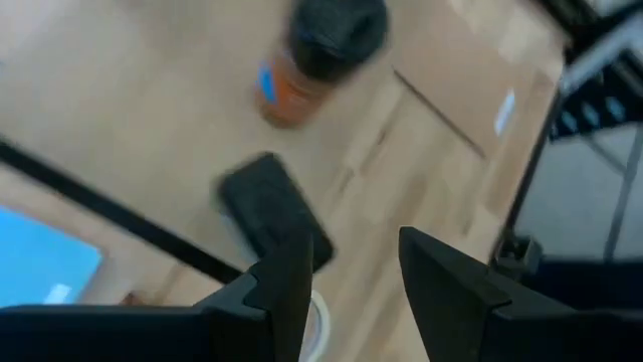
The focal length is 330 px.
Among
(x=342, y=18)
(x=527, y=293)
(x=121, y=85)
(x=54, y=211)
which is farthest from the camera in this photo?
(x=121, y=85)

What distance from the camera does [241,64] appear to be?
37.3 centimetres

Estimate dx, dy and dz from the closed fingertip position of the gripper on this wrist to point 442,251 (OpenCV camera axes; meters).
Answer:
(0.020, -0.002, -0.027)

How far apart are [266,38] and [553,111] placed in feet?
1.604

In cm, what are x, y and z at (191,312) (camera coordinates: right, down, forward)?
(-1.5, 1.4, 3.6)

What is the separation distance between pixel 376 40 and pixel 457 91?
38.7 cm

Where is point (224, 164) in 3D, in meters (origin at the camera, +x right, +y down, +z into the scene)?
(-0.108, -0.021, 0.356)

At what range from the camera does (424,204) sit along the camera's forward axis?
441 millimetres

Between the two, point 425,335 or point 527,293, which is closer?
point 527,293

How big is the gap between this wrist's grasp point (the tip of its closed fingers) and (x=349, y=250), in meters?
0.294

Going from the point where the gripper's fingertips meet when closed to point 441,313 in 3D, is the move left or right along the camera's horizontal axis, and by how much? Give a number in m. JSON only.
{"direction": "right", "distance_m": 0.017}

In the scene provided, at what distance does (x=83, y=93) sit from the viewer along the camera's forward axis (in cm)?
31.6

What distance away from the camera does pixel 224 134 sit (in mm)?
359

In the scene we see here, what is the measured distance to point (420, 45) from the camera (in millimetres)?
463

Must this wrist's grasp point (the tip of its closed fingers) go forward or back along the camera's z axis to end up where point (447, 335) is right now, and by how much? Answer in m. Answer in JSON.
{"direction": "back", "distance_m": 0.037}

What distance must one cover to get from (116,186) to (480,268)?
34.4 cm

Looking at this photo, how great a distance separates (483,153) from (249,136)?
0.343 metres

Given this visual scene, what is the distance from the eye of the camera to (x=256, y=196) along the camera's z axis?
0.205 meters

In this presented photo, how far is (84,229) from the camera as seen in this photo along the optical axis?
1.003 ft

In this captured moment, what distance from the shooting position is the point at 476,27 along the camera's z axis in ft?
1.660

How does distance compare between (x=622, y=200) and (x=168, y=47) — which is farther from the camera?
(x=622, y=200)

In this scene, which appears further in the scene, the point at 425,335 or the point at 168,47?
the point at 168,47

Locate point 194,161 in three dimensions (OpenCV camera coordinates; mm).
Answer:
(-137, -24, 346)

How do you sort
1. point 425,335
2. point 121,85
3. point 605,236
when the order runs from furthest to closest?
point 605,236, point 121,85, point 425,335

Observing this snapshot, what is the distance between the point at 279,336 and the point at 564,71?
0.702 meters

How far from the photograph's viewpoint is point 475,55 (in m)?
0.498

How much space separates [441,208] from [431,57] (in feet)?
0.710
